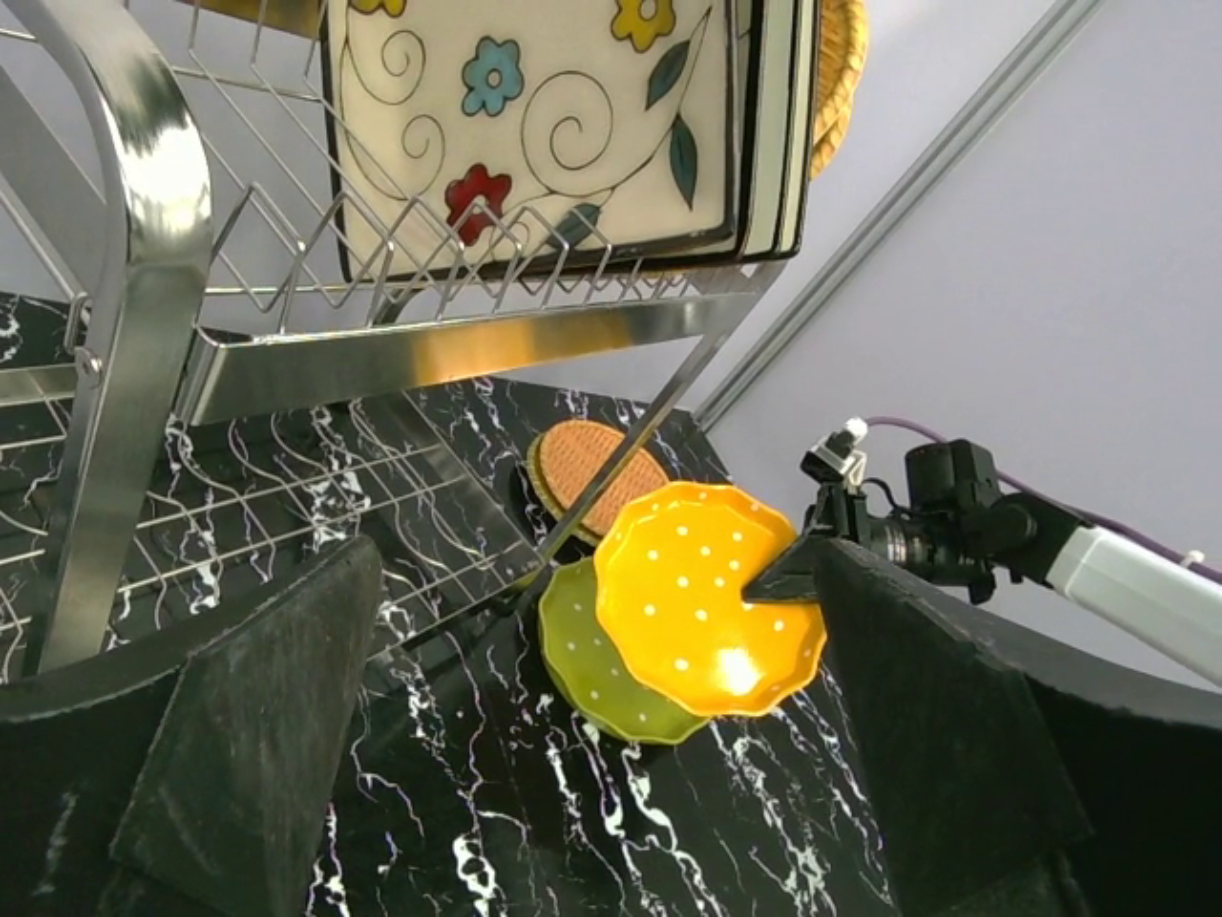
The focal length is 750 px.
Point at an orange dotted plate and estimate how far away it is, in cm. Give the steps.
Position in the image: (684, 545)
Endpoints: (668, 486), (740, 714)
Span in the image = sqrt((740 - 668)^2 + (714 - 486)^2) = 239 px
Actual span ≈ 18.9 cm
Depth = focal length * actual span / span in the image = 750 * 18.9 / 239 = 59.3 cm
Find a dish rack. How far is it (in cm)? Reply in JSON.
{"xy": [180, 224], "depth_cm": 16.4}
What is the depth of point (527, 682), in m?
0.631
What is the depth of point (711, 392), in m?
1.131
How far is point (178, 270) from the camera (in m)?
0.168
